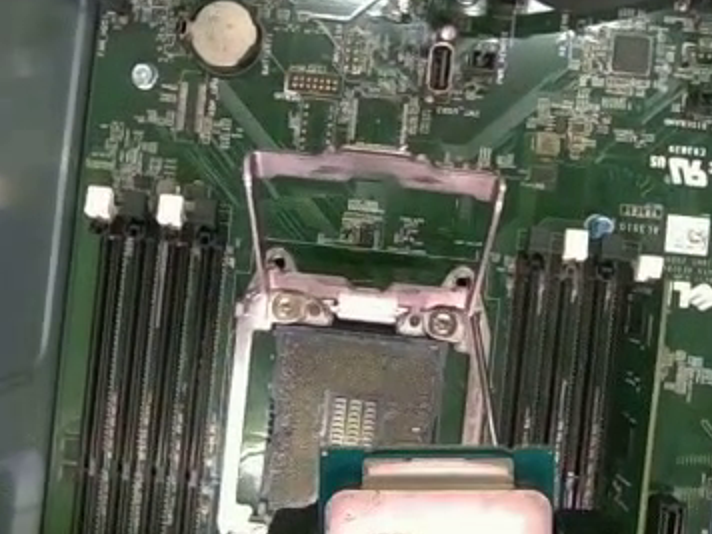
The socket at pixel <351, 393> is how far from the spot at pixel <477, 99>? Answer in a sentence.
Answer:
I'd say 9.6 centimeters.
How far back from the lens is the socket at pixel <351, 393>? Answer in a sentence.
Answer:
I'd say 23.8 centimeters.
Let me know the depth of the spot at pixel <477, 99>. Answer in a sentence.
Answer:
It's about 23.8 centimeters away.
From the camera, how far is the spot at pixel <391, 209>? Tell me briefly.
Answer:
24.0 centimeters.
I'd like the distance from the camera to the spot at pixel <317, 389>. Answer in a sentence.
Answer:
The spot at pixel <317, 389> sits about 23.9 centimeters away.
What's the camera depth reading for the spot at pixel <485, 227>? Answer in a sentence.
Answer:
It's about 23.9 centimeters away.
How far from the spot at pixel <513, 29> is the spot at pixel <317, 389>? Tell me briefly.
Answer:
Best guess: 12.4 centimeters.
